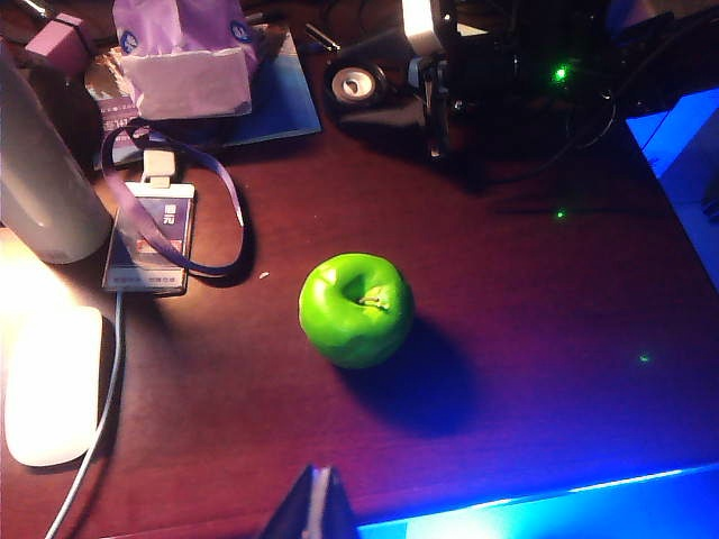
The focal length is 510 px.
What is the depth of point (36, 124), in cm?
32.2
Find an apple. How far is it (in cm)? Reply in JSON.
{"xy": [355, 298], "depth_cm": 34.6}
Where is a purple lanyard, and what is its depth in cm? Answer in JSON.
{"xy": [146, 225], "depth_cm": 42.5}
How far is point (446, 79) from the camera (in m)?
0.441
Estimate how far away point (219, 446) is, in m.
0.352
